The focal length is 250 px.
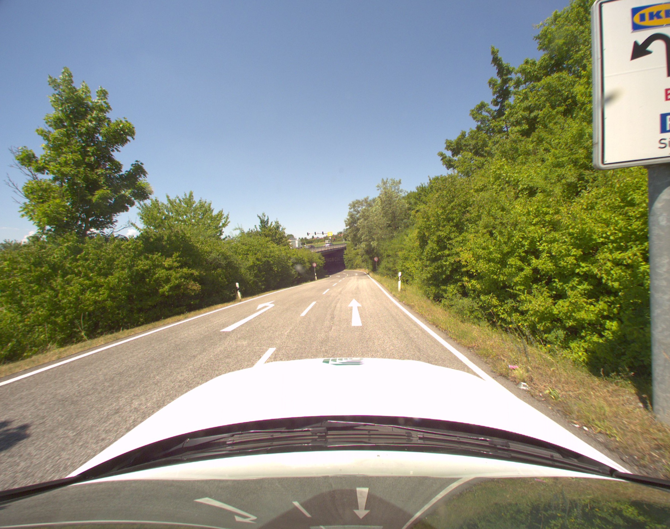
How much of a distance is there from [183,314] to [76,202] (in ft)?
17.3

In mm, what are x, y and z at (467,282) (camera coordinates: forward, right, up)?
(7092, 3613, -534)

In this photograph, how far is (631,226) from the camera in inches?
148

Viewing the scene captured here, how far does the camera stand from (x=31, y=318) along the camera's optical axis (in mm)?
6183

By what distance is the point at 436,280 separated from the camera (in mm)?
9867

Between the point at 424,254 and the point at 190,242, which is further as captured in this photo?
the point at 190,242

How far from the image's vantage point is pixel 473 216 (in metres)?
6.67

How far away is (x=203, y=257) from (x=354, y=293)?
787 cm

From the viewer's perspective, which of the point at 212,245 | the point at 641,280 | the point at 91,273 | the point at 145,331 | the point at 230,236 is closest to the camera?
the point at 641,280

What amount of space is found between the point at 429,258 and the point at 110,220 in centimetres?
1185

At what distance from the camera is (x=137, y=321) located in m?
8.00

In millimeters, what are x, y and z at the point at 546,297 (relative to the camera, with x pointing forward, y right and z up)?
(5380, 4436, -738)

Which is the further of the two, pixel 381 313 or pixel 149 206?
pixel 149 206

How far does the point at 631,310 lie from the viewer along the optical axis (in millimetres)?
3603

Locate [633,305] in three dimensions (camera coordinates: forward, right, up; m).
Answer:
(3.79, 4.44, -0.64)

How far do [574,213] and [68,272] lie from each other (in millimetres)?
12663

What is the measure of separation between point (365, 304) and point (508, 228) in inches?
206

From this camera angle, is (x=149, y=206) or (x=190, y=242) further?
(x=149, y=206)

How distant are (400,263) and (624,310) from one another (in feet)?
49.7

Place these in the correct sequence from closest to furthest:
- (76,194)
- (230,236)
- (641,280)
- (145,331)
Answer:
(641,280) → (145,331) → (76,194) → (230,236)

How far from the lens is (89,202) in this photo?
8855mm

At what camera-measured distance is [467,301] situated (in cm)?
669

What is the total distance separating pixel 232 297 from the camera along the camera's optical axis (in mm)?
14433
